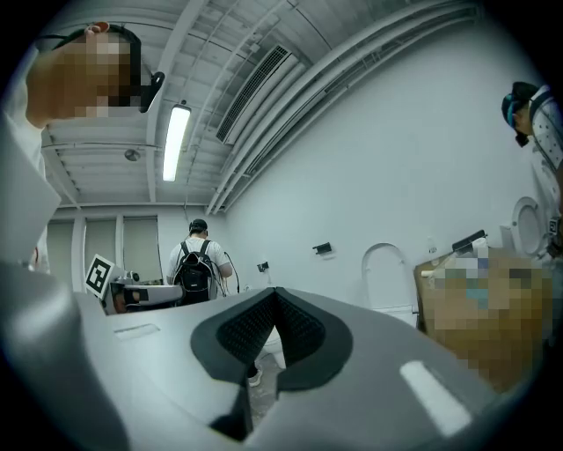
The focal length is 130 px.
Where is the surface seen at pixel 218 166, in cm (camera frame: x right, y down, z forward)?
(-111.0, -105.3, 217.6)

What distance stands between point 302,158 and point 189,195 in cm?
251.9

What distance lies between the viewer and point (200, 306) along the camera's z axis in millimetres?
68

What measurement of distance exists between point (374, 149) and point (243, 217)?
232.8cm

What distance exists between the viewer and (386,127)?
2.798 feet

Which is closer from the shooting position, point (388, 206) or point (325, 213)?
point (388, 206)

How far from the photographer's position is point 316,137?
1385mm

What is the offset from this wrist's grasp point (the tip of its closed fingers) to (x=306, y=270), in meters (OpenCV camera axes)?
(0.336, 0.523, 1.463)

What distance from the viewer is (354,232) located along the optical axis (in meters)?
1.168

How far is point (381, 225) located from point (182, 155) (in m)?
2.680

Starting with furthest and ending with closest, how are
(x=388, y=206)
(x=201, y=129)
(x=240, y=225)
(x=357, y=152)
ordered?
(x=240, y=225) > (x=201, y=129) > (x=357, y=152) > (x=388, y=206)

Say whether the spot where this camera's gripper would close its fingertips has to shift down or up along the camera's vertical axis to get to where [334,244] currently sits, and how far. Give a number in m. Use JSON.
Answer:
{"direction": "down", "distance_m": 0.159}

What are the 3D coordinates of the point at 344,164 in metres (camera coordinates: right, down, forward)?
(0.647, -0.600, 1.191)

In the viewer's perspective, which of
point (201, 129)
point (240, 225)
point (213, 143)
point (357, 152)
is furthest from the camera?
point (240, 225)

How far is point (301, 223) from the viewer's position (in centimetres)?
160.6

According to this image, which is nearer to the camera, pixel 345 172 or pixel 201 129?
pixel 345 172

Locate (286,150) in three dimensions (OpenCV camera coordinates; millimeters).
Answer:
(91, -1037, 1723)

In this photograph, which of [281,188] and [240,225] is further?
[240,225]

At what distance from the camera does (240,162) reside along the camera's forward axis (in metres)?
1.933

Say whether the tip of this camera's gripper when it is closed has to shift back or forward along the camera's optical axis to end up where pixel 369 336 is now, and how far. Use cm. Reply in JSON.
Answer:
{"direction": "back", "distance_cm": 6.4}

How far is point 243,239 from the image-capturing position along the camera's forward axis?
8.561ft

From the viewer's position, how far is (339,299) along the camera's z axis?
4.153 ft

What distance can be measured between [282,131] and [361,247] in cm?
168.6

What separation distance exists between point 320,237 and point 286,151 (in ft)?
4.088

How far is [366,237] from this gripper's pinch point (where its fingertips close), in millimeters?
1267

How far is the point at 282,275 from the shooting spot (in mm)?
1860

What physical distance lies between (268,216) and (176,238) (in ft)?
6.630
